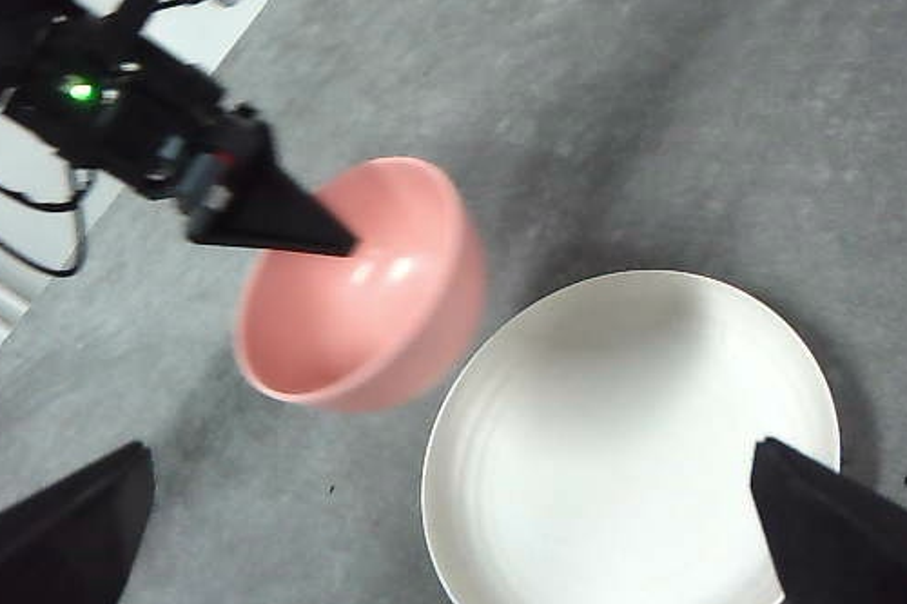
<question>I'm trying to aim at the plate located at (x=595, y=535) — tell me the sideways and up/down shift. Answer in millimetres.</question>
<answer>right by 67 mm; down by 182 mm</answer>
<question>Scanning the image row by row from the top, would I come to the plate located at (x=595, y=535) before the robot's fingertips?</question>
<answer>no</answer>
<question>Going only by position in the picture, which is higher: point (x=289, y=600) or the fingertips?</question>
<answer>the fingertips</answer>
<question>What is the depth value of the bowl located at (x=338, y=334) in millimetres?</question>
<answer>approx. 444 mm</answer>
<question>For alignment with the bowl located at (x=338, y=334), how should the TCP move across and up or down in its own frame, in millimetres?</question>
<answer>left by 62 mm; down by 122 mm</answer>
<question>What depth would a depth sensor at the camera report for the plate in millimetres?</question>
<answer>approx. 382 mm</answer>
